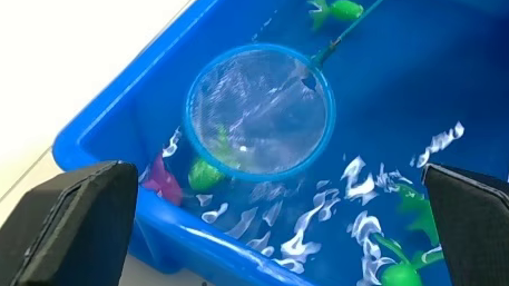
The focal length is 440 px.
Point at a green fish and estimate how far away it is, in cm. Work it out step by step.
Position in the image: (344, 10)
Edges: (310, 11), (351, 1)
Span in the image = √((351 − 310)² + (11 − 1)²) = 42 px
True span ≈ 3.0 cm
Depth = focal length × true span ÷ span in the image = 440 × 3.0 ÷ 42 = 31.4 cm
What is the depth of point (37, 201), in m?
0.070
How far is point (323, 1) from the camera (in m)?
0.320
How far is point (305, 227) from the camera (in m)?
0.225
